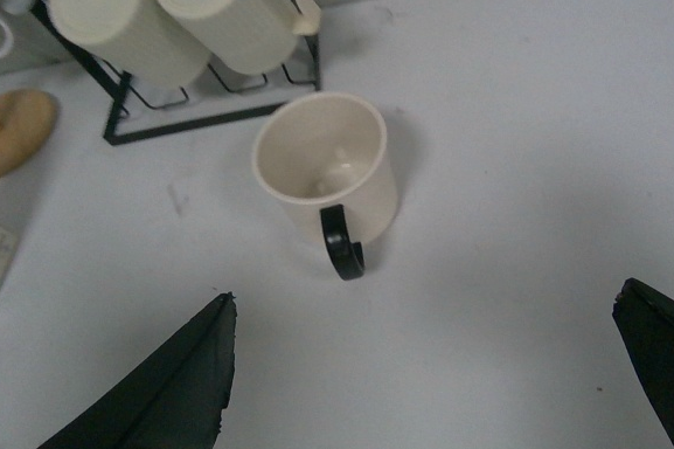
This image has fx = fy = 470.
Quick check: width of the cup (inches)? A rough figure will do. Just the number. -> 5
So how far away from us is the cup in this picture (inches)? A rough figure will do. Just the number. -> 16
